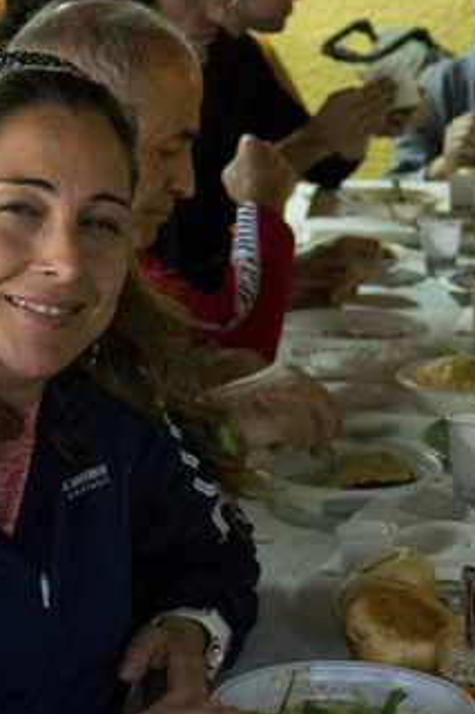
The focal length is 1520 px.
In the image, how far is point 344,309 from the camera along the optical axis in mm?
2756

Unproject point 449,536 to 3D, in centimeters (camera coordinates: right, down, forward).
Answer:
(24, 20, 172)

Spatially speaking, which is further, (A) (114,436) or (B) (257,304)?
(B) (257,304)

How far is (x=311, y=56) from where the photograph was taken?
20.2 ft

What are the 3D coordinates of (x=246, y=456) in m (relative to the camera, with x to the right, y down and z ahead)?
(0.01, 0.12, 1.85)

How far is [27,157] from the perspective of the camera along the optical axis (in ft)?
4.38

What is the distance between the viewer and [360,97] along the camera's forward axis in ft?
11.9

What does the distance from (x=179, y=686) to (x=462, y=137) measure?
304cm

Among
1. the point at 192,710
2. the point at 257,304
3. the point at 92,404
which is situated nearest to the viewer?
the point at 192,710

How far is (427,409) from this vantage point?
224 cm

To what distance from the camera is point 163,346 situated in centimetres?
159

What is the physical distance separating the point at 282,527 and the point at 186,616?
0.37m

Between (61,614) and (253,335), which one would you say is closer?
(61,614)

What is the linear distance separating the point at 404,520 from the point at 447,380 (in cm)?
55

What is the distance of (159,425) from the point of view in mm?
1562

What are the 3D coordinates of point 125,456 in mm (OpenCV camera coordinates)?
(-106, 94, 1486)

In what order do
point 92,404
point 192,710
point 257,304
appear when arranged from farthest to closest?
1. point 257,304
2. point 92,404
3. point 192,710

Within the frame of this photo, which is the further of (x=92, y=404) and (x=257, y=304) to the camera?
(x=257, y=304)

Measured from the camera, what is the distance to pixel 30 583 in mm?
1300

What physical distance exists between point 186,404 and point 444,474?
0.44 m

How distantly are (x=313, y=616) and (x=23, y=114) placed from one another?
571mm

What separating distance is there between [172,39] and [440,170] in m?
2.59

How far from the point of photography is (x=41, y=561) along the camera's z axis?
1.33m
